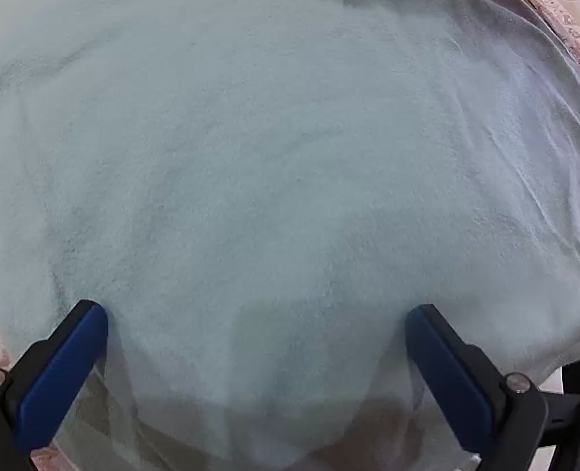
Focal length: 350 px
Distance of the pale blue-green shirt at pixel column 250, row 170 from the lens?
Options: 0.12 meters | 0.20 meters
=> 0.12 meters
Distance of the surface at column 480, row 363 from the lens?
Options: 0.08 meters | 0.04 meters
=> 0.08 meters
Distance of the surface at column 488, row 414 from the lens?
Options: 0.04 meters | 0.06 meters
=> 0.06 meters
Distance of the surface at column 472, row 287 from the lens?
Options: 0.07 meters | 0.12 meters
=> 0.12 meters
Distance of the surface at column 242, row 442 from the lens?
Options: 0.11 meters | 0.19 meters
=> 0.11 meters
Distance of the surface at column 64, row 225 from the lens?
Options: 0.07 meters | 0.12 meters
=> 0.12 meters
depth from camera for the surface at column 279, row 150
Options: 0.20 meters | 0.13 meters
=> 0.13 meters
